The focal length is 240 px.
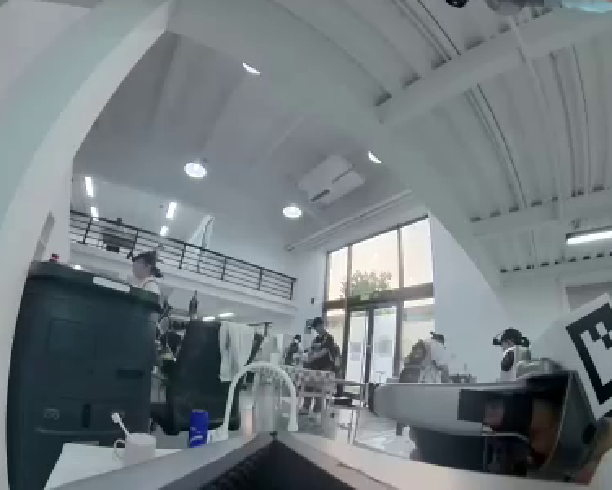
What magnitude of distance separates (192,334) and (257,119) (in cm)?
502.2

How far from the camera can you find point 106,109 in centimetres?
418.9

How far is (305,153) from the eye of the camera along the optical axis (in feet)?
18.710

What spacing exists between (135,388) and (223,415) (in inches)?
23.70

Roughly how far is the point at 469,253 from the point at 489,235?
0.425 m

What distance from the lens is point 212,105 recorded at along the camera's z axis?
4.662 metres

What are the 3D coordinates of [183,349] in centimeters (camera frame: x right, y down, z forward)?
(-58.0, 47.6, 98.9)

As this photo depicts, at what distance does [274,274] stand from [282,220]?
5.442 feet

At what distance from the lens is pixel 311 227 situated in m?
7.617

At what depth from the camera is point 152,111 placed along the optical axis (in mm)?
4528

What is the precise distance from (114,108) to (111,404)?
609.1cm

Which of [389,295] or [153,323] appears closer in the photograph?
[153,323]

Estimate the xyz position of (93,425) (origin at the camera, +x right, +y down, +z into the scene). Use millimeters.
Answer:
(-689, 552, 468)

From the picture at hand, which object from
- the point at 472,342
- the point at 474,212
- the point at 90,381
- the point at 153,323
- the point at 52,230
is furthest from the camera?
the point at 472,342

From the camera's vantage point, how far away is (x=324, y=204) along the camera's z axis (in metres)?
6.921

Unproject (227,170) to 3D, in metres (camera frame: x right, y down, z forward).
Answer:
(-1.881, -1.908, 5.974)

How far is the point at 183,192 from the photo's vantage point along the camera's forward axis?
19.900 feet

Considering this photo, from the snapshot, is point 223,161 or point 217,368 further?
point 223,161

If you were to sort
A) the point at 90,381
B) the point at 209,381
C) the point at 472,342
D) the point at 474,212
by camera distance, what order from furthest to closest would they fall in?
the point at 472,342 > the point at 474,212 > the point at 209,381 > the point at 90,381

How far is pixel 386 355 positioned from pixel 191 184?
249.78 inches

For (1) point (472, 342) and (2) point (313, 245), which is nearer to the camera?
(1) point (472, 342)

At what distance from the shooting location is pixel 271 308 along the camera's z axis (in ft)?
21.686

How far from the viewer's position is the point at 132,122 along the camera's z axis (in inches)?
180.67
